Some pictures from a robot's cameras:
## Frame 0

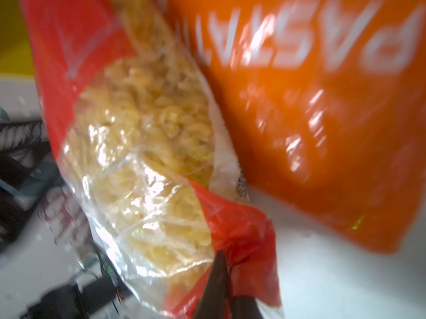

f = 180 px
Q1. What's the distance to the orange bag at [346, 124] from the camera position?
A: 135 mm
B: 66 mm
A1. B

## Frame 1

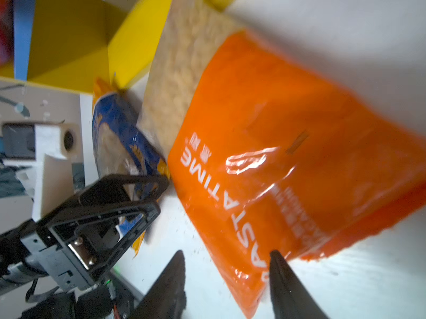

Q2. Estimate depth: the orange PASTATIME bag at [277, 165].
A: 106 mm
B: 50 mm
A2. A

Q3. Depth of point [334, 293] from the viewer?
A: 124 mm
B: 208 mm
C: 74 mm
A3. A

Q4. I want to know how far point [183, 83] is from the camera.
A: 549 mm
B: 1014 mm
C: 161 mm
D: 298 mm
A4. C

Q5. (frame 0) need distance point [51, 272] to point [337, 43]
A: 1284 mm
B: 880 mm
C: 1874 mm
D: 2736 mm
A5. B

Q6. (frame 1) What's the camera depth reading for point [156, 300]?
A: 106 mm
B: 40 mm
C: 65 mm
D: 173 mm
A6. C

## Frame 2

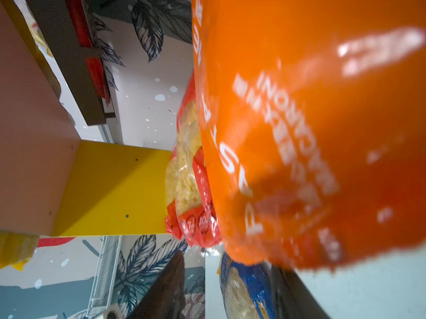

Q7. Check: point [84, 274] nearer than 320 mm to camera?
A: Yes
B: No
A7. B

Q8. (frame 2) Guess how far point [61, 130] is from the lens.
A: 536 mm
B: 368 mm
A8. B

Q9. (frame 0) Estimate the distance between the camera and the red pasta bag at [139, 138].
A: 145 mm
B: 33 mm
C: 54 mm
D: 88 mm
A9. D

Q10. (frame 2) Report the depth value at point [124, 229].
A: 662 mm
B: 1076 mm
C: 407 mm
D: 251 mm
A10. C

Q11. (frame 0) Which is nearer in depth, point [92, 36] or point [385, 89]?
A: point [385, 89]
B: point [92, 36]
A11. A

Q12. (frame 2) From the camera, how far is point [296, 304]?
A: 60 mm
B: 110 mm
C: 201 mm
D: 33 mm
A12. A

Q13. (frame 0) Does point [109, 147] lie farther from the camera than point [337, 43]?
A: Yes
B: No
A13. A

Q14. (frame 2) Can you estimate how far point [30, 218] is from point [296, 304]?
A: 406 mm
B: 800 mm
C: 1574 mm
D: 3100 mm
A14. A

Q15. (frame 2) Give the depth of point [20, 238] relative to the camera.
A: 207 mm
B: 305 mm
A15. B

